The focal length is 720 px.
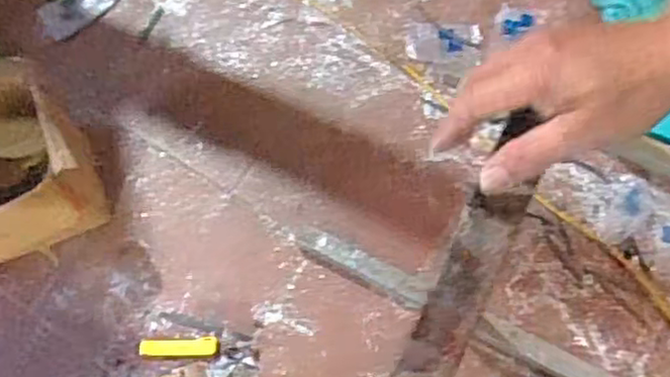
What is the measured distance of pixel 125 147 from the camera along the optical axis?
1464 mm

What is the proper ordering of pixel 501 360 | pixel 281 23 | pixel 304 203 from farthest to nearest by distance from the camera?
pixel 281 23
pixel 304 203
pixel 501 360

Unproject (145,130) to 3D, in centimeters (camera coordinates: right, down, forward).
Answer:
(-39.3, -11.9, 147.3)

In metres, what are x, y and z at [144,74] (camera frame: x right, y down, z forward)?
(-0.404, -0.241, 1.503)

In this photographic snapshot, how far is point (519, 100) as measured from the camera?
424 mm

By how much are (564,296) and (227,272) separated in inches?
24.41

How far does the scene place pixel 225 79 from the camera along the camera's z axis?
1506 mm

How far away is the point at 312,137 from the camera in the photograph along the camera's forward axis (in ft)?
4.738

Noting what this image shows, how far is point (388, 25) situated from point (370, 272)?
0.535 metres

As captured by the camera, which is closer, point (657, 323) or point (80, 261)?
point (657, 323)

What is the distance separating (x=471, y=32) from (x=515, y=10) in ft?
0.343

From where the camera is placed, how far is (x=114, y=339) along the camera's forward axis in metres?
1.329

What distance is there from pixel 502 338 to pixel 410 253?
22.0 cm

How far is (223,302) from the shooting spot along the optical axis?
4.383ft

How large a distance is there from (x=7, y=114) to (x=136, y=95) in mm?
256

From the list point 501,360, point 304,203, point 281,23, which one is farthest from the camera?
point 281,23

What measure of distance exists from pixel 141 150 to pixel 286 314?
18.08 inches

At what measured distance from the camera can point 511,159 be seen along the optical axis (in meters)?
0.424

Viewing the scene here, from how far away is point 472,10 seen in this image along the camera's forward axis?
1507 mm

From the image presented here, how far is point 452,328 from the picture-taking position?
0.465 m

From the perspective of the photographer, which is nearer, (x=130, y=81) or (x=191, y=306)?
(x=191, y=306)

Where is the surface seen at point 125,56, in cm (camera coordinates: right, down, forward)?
(-44.4, -28.1, 150.7)

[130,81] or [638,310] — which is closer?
[638,310]
